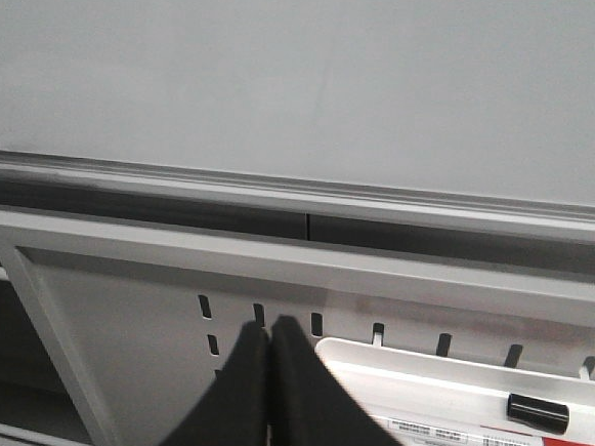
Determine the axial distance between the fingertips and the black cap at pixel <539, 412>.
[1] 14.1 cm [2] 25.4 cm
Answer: 1
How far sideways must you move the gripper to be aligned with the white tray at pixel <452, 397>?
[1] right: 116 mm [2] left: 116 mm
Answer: 1
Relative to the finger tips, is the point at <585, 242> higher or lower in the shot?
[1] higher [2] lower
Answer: 1
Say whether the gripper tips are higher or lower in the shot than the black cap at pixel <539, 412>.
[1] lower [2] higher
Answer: 2
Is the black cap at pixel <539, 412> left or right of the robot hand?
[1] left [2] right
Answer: 2
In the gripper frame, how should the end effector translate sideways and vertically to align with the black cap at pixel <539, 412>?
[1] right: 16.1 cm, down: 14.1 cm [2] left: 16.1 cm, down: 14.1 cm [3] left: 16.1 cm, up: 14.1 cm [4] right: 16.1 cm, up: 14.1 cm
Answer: 1
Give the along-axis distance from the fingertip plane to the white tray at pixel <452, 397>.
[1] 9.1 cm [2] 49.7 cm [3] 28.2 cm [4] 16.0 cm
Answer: 4
